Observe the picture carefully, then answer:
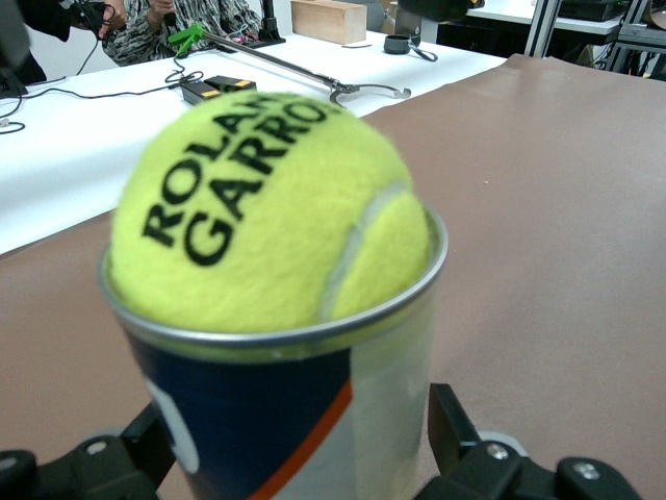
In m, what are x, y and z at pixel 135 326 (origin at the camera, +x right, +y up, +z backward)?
(-0.042, -0.015, -0.085)

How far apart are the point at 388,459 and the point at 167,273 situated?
0.284 ft

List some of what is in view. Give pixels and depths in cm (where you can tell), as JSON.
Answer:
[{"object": "tennis ball", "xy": [272, 215], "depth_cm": 8.2}, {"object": "clear can", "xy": [296, 411]}]

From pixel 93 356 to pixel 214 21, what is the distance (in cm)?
123.3

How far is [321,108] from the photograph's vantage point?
95 mm

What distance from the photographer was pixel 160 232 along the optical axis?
0.08m

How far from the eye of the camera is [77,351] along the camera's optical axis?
1.047 feet

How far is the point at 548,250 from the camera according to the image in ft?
1.36

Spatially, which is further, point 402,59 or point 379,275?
point 402,59

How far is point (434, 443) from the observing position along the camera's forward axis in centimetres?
14.0

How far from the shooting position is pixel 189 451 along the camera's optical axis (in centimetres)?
10.6

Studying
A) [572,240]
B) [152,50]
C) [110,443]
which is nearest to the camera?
[110,443]

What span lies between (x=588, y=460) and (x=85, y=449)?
5.03 inches

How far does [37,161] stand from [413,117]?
602 mm

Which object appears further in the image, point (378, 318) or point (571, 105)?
point (571, 105)

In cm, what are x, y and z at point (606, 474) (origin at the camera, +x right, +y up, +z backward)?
(6.3, -5.1, -9.4)

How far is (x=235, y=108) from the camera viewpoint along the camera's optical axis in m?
0.09

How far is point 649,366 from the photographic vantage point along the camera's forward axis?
305 millimetres
